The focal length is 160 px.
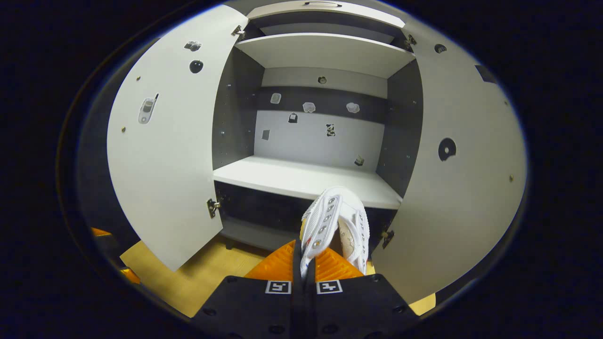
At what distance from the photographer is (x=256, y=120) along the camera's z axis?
54.3 centimetres

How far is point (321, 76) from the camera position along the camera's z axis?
1.485 feet

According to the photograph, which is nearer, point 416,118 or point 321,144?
point 416,118

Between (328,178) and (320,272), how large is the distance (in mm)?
326

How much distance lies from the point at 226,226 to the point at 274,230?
0.153 meters

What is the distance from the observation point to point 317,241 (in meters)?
0.116

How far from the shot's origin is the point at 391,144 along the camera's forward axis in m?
0.405

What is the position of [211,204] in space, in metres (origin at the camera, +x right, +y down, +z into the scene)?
(-0.236, 0.093, 0.333)

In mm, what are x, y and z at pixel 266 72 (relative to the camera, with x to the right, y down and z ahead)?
(-145, -469, 471)

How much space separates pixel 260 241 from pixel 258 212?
153 mm

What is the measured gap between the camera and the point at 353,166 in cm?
54.1

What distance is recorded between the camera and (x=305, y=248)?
116mm

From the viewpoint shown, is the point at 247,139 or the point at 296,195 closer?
the point at 296,195

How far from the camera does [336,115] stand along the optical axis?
0.494 m

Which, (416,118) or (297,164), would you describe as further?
(297,164)

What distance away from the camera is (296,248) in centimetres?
11.7

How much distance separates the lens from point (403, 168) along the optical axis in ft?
1.026

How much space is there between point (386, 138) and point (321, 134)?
0.237 meters

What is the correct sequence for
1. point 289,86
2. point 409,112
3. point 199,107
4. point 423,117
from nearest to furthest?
point 423,117 → point 199,107 → point 409,112 → point 289,86

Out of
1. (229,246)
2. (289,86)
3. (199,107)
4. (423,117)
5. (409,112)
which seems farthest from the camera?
(289,86)

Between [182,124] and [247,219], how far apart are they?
377 mm

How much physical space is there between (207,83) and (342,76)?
18.17 inches

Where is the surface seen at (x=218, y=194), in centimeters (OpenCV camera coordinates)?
(-23.3, 6.6, 36.8)
